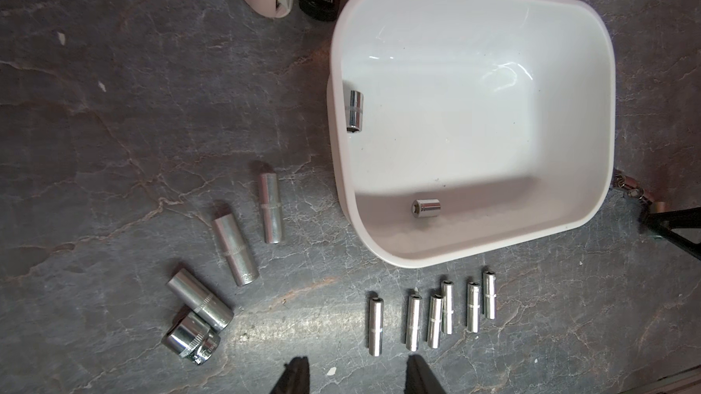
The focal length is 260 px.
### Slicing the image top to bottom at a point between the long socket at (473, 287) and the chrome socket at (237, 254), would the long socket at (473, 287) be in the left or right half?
Right

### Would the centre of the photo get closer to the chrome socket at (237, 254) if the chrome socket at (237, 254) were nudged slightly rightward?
Yes

